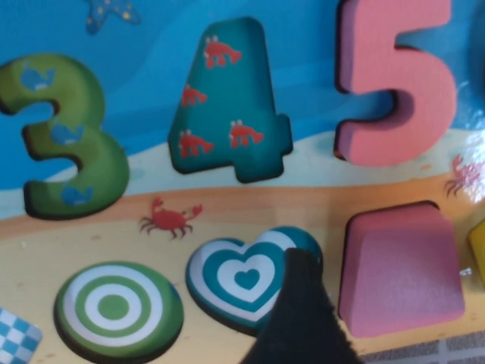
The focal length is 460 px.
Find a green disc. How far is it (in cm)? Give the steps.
Pixel: (118, 311)
Edges: (55, 309), (183, 315)
Span in the image = √((183 - 55)² + (315 - 309)²) = 128 px
Actual span ≈ 3.5 cm
Distance from the camera = focal length · actual span / span in the image = 460 · 3.5 / 128 = 12.6 cm
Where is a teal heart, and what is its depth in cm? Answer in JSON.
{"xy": [246, 280], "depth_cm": 13.0}
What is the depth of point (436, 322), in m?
0.126
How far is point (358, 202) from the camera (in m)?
0.120
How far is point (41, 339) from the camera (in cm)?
12.9
